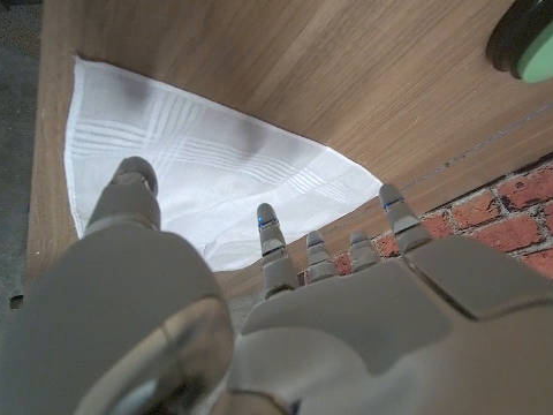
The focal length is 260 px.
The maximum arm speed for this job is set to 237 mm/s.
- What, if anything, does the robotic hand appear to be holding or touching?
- The robotic hand appears to be at the white cloth, with a fingertip seemingly touching its corner.
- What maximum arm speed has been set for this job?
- The maximum arm speed has been set to 237 mm/s.
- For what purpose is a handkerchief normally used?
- It is normally used for wiping the face, nose or hands.
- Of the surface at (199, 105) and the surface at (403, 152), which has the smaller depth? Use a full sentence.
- Between the surface at (199, 105) and the surface at (403, 152), the one more in the foreground is the surface at (199, 105).
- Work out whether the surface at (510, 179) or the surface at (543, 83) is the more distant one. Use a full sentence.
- Comparing the surface at (543, 83) and the surface at (510, 179), the more distant object is the surface at (510, 179).
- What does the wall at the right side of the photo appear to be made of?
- Red brick
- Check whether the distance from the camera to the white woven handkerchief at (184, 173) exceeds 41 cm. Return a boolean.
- False
